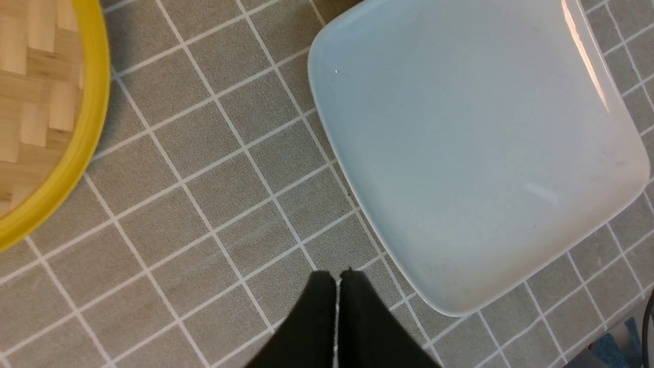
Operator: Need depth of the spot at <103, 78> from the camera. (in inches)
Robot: The spot at <103, 78> sits about 10.5 in away.
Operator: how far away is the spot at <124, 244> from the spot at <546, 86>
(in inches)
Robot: 13.4 in or so.
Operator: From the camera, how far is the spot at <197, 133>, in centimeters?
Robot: It's 30.9 cm away.
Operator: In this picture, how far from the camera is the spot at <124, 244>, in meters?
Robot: I'd estimate 0.297 m.
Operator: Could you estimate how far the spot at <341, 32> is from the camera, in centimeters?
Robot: 31.9 cm or so.
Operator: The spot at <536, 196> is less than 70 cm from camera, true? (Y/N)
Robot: Y.
